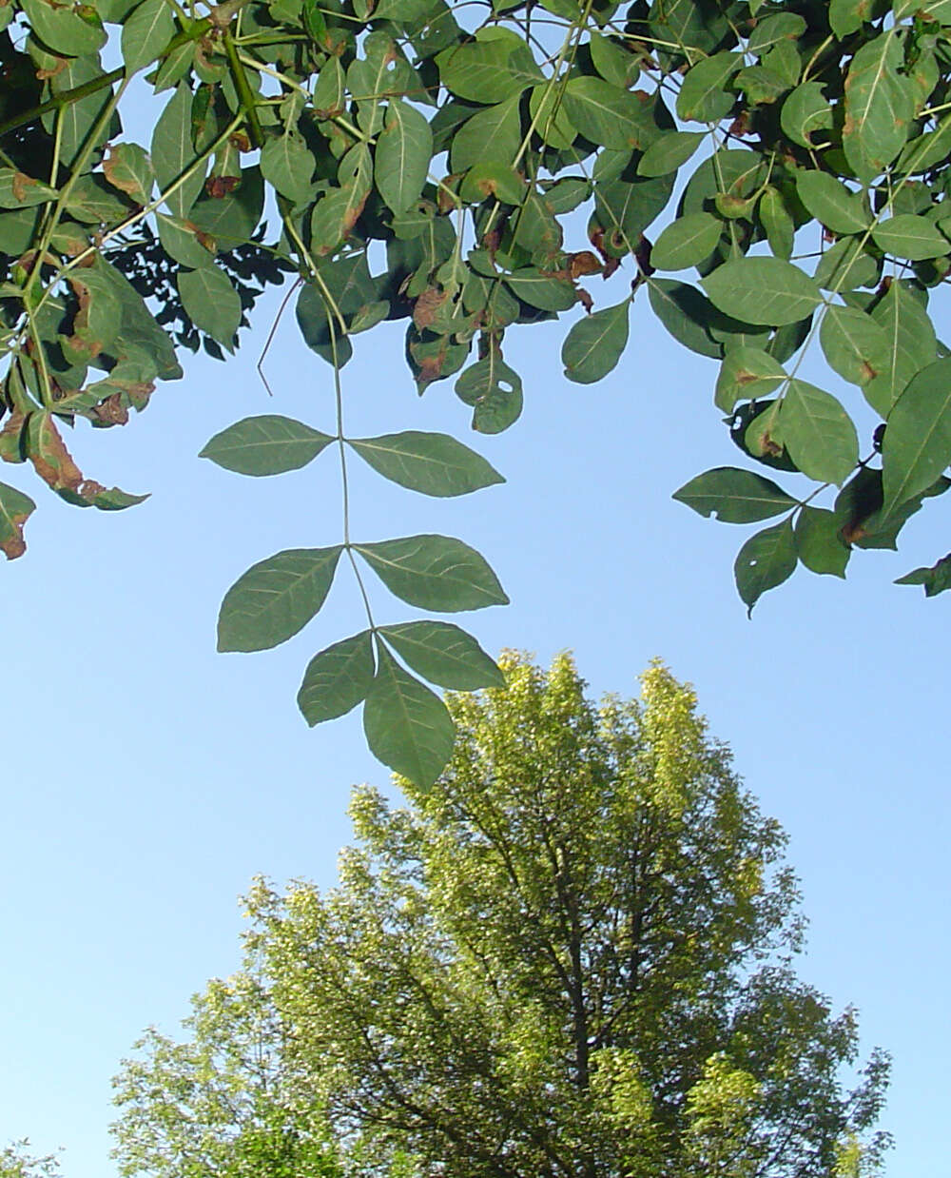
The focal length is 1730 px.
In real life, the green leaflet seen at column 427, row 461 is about 0.085 m long.
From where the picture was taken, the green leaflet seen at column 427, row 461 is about 0.919 m away.
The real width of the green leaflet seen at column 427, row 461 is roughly 0.031 m.
